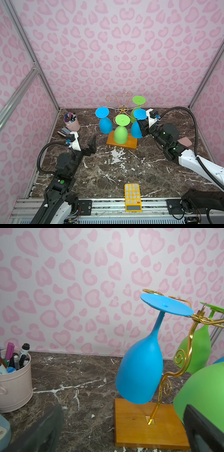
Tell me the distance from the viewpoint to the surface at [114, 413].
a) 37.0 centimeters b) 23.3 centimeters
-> a) 37.0 centimeters
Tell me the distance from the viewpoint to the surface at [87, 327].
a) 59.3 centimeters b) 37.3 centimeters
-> a) 59.3 centimeters
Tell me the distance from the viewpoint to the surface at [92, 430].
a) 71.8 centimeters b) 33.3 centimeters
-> b) 33.3 centimeters
